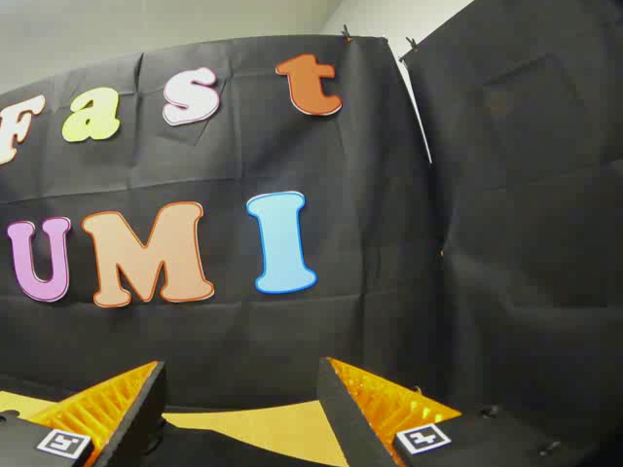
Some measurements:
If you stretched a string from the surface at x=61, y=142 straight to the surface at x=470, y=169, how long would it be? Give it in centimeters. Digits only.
136

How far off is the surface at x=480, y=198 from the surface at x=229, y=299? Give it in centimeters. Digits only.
82

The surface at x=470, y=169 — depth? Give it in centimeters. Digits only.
96

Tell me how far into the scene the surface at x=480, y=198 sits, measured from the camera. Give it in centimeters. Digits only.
91

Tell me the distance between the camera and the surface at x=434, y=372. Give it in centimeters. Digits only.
87

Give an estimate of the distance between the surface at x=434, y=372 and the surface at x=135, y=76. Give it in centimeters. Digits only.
150

